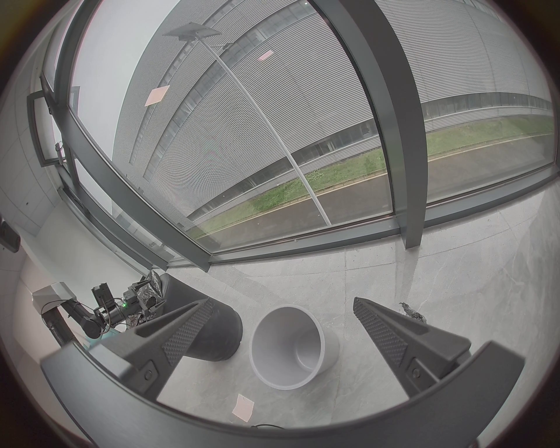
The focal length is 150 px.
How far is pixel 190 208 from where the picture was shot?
2.818 ft

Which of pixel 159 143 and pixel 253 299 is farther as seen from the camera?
pixel 253 299

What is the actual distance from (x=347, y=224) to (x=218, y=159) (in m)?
0.64

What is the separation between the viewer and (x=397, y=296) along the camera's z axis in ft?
1.37

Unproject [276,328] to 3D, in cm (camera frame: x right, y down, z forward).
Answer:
(-1.3, 34.2, 44.2)

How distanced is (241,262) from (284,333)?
662 mm

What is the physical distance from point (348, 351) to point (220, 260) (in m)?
1.06

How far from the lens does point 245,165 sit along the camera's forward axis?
56.7cm

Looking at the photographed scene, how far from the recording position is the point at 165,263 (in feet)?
6.75

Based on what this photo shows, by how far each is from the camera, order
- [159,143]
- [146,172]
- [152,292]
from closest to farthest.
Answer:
1. [152,292]
2. [159,143]
3. [146,172]

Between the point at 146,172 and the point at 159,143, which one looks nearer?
the point at 159,143

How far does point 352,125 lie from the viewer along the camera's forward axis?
38.0cm

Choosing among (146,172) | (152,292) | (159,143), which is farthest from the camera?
(146,172)

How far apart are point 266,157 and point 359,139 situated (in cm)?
32.4

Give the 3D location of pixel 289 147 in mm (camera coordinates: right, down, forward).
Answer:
(34, -263, 478)

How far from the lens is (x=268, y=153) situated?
51.3 centimetres

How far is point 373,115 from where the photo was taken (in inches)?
13.14

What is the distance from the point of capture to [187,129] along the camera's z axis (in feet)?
1.58

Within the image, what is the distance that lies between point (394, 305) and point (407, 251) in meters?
0.21

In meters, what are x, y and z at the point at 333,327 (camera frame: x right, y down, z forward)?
(0.198, 0.381, 0.481)

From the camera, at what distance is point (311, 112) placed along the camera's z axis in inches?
14.99

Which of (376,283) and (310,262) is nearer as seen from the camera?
(376,283)

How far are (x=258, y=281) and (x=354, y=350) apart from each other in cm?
60.0
